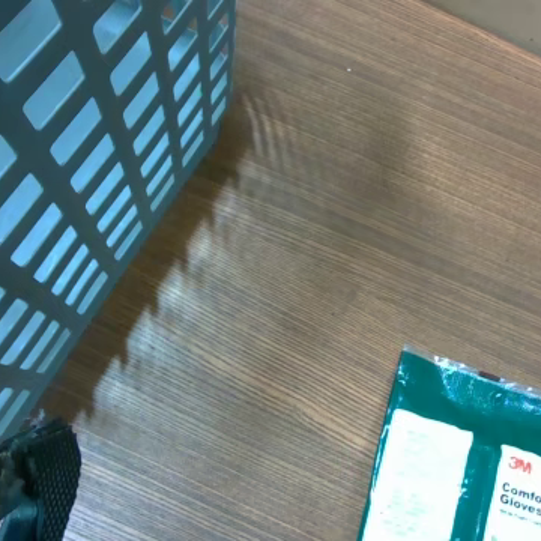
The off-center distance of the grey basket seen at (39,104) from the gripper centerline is 3.7 in left.
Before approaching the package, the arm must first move 3.5 in right and 6.9 in down.
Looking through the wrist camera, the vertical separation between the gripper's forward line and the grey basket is 2.0 in up.
